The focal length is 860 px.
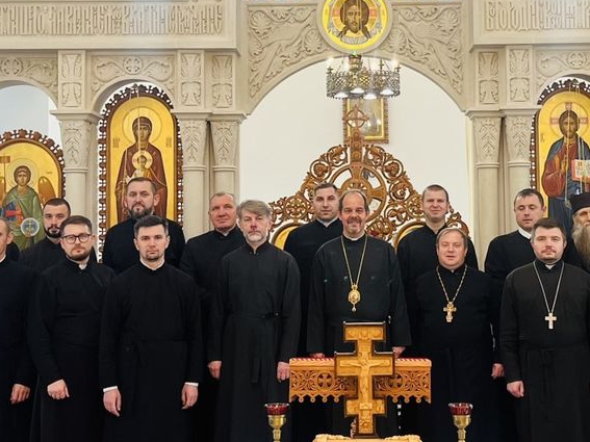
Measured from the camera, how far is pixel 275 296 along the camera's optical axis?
523cm

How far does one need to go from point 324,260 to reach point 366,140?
6585 mm

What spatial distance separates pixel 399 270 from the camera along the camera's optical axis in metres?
4.97

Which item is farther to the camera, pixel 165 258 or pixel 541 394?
pixel 165 258

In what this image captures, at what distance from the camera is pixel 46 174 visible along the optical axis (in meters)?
7.30

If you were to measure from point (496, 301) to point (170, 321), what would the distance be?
1.99 meters

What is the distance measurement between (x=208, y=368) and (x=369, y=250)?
131 cm

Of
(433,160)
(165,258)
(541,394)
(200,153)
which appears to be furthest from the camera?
(433,160)

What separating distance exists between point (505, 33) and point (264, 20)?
1973 millimetres

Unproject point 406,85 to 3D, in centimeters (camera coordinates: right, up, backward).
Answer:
(155, 187, -1184)

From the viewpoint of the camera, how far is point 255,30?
23.6ft

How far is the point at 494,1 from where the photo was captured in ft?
22.4

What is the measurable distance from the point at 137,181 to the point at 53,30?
1.81m

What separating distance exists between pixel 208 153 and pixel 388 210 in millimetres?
1547

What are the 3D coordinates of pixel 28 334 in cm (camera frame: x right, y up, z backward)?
(-150, -65, -503)

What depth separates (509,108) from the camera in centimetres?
679

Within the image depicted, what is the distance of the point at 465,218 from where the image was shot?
41.2 feet

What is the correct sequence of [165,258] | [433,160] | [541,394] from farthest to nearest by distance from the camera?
1. [433,160]
2. [165,258]
3. [541,394]

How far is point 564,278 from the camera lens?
4.73m

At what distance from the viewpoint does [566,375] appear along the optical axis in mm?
4687

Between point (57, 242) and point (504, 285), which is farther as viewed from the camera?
point (57, 242)

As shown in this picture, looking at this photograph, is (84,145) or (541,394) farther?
(84,145)

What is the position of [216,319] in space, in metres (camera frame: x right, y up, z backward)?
(-0.47, -0.60, -5.27)
